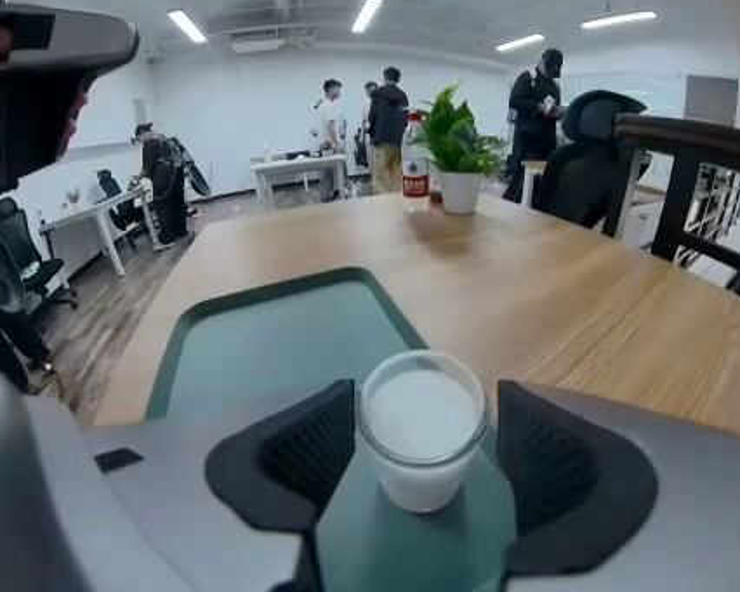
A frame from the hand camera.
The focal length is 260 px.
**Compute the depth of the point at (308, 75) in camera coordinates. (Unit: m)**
4.3

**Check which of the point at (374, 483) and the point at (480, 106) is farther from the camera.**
point at (480, 106)

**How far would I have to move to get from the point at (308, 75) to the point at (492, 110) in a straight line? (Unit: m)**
4.5

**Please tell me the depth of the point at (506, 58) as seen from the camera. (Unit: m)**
4.3

